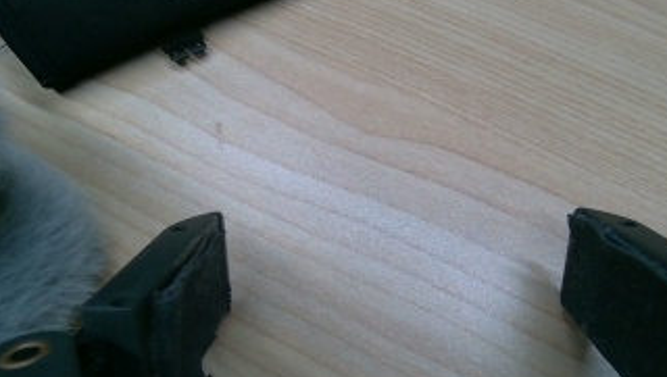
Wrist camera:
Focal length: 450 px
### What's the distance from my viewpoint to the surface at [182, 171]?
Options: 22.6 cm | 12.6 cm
12.6 cm

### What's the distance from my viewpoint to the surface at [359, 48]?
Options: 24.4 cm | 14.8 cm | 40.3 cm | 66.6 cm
14.8 cm

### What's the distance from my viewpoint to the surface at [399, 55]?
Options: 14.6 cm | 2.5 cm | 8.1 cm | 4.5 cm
14.6 cm

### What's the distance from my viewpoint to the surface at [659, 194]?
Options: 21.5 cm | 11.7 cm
11.7 cm

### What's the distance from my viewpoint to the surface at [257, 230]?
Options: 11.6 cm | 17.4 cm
11.6 cm

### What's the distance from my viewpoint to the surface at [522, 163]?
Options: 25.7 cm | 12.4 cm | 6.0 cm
12.4 cm

